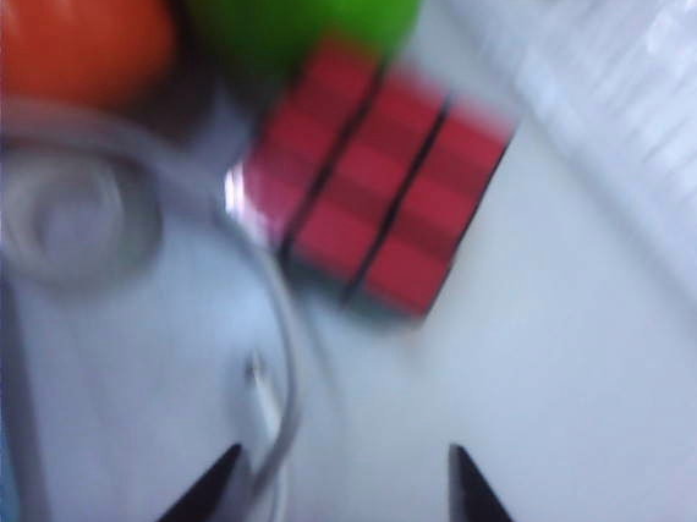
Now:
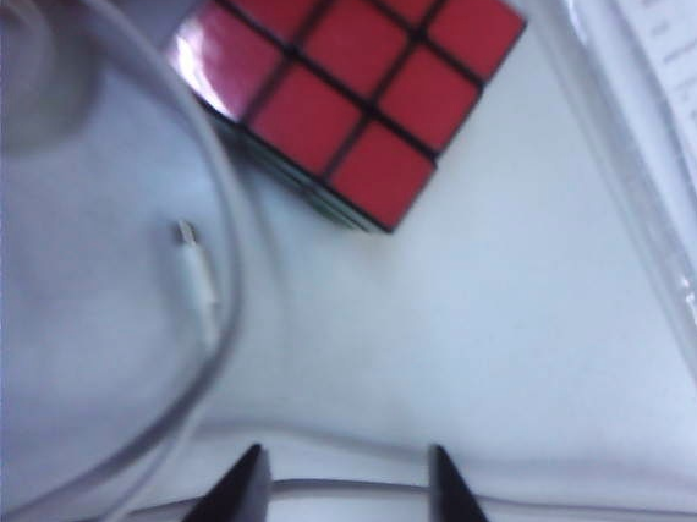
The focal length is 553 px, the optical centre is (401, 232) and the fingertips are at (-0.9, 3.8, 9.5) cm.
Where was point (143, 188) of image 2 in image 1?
[211, 320]
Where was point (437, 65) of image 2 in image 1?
[437, 183]
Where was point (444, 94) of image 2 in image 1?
[448, 206]
